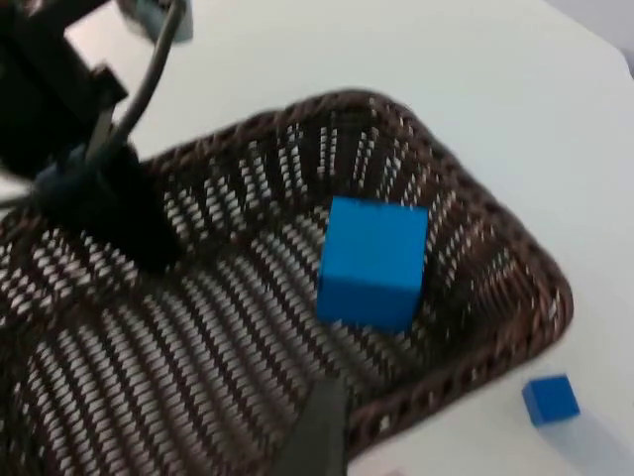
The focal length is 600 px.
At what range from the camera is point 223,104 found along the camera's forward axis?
0.62 meters

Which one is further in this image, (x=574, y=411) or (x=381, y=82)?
(x=381, y=82)

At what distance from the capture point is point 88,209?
29.9 cm

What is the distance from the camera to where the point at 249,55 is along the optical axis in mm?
651

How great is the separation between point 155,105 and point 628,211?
46.3 centimetres

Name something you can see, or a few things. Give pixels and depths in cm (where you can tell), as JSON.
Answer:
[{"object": "blue cube", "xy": [372, 264]}, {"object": "basket", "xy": [228, 327], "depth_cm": 43.5}, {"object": "small blue block", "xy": [550, 400], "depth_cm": 43.4}]

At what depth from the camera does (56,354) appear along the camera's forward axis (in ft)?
1.41

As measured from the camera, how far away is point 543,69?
2.050 ft

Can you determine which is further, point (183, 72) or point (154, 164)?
point (183, 72)

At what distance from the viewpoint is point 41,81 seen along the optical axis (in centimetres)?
27.9

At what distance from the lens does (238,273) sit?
0.46m

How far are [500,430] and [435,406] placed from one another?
20.7 cm

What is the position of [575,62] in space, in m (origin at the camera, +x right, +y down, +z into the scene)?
(0.267, -0.198, 0.628)

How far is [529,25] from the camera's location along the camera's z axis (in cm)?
65.6

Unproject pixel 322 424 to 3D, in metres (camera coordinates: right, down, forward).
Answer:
(0.001, 0.027, 0.096)

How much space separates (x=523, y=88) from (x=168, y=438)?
473 millimetres

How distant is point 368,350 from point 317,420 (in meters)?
0.33

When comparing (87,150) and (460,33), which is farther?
(460,33)
